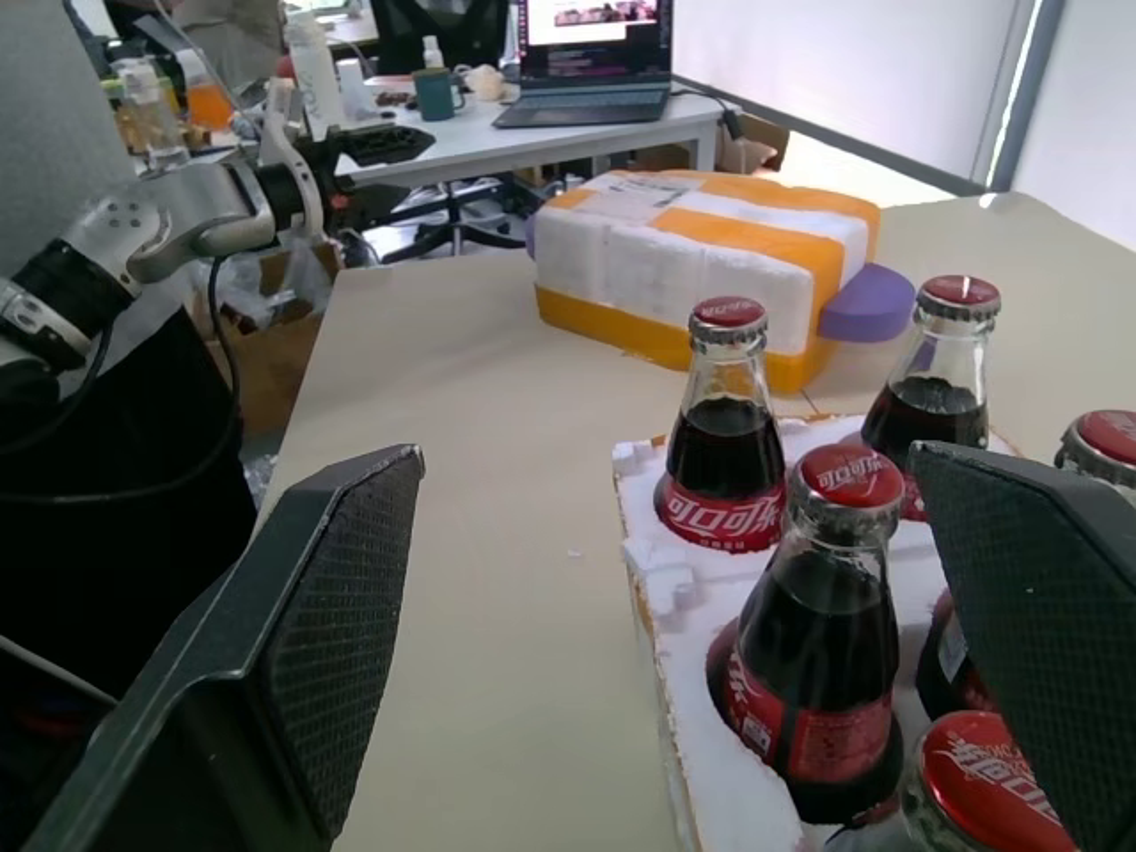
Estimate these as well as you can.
The breadth of the purple foam handle at (870, 311) is about 5.2 centimetres.
Between the purple foam handle at (870, 311) and the laptop, the greater distance from the camera belongs to the laptop.
